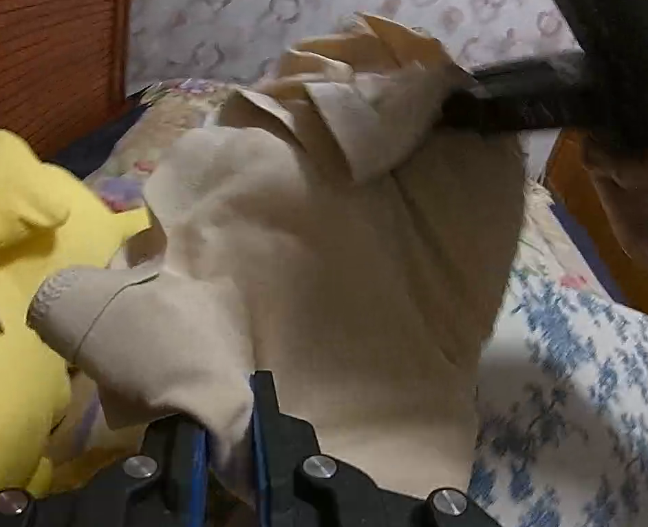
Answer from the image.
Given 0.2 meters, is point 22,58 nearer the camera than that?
No.
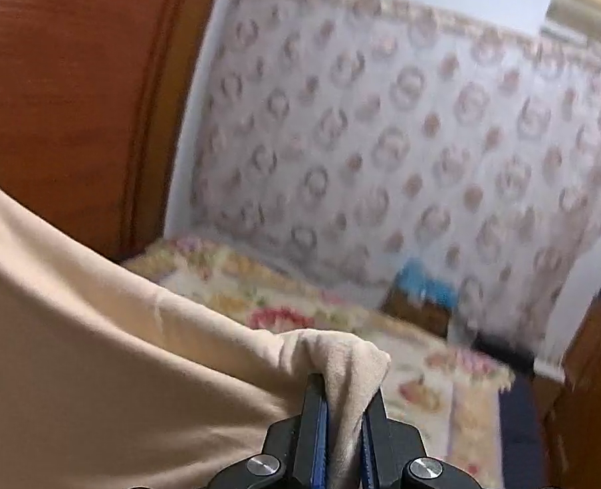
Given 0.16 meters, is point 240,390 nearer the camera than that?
Yes.
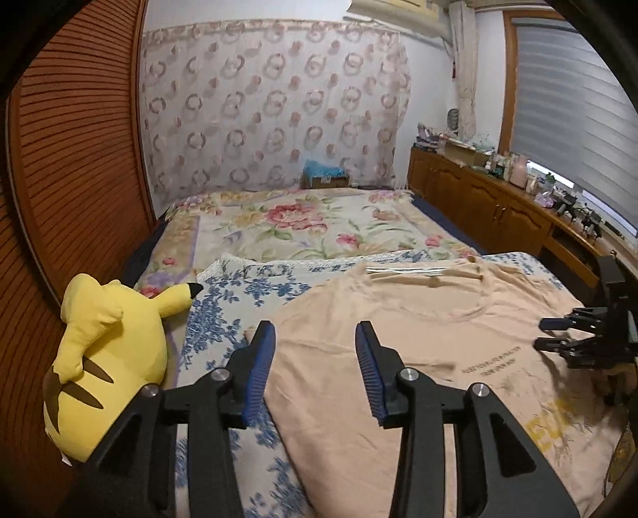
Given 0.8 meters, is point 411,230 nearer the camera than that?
No.
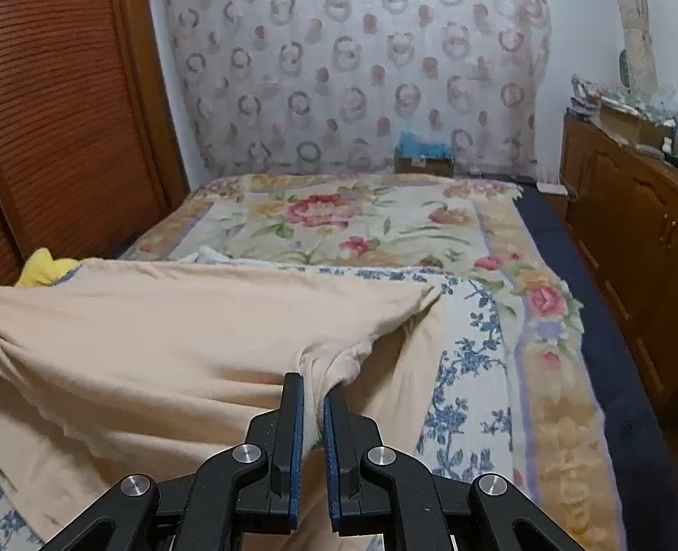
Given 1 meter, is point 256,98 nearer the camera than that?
No.
